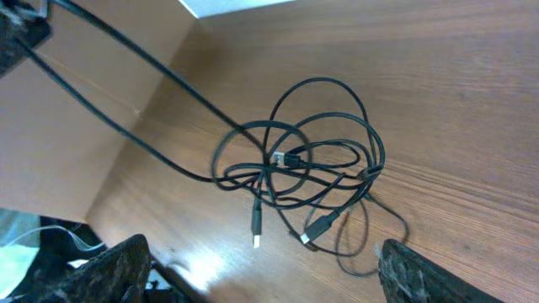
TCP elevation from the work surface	33.6 centimeters
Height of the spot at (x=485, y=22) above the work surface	0.0 centimeters
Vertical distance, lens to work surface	42.0 centimeters
